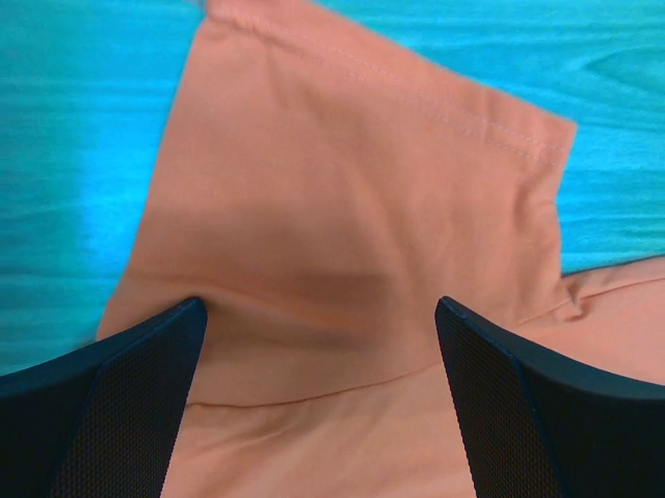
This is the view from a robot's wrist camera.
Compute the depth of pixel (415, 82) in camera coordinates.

About 162 millimeters.

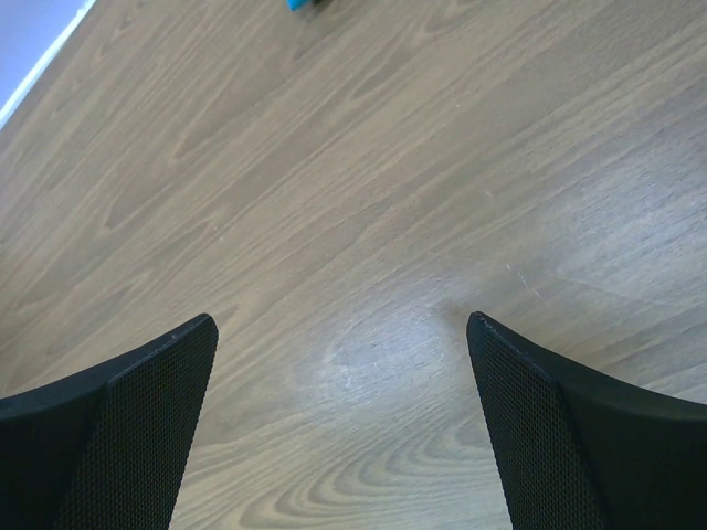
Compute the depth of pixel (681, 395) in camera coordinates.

About 180 millimeters.

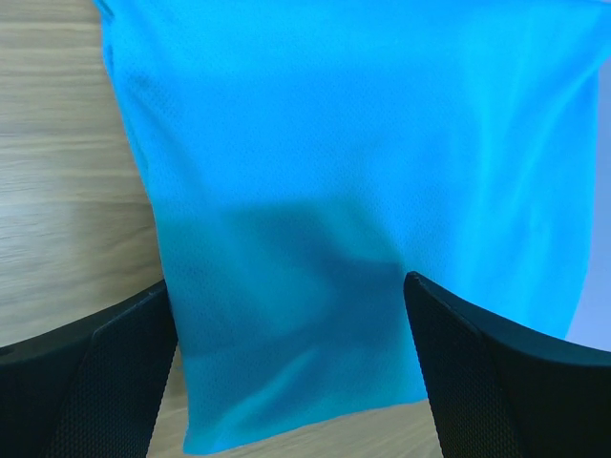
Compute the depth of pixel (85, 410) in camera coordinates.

About 81 millimeters.

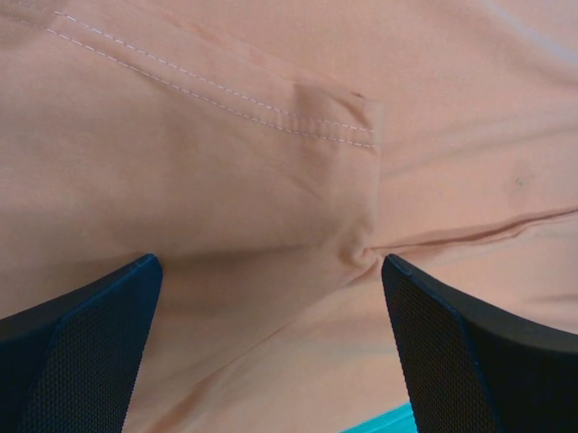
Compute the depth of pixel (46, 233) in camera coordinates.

About 136 millimeters.

